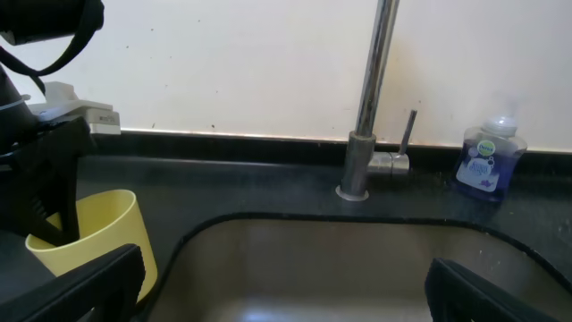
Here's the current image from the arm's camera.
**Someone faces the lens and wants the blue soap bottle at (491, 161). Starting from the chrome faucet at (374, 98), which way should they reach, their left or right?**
left

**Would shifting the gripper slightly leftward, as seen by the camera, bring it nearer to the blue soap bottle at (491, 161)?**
no

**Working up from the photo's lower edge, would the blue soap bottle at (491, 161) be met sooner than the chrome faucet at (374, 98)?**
yes

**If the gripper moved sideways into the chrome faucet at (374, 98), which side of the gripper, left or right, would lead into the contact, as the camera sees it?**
right

